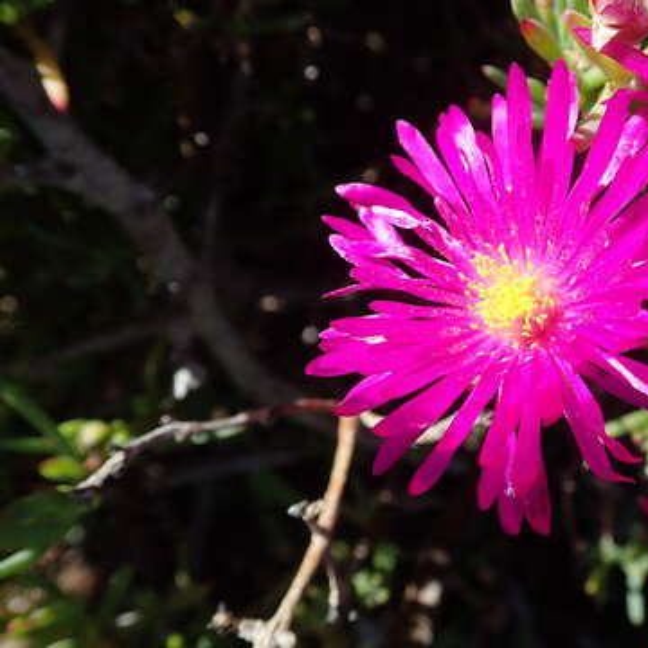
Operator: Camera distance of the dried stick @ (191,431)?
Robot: 0.153m
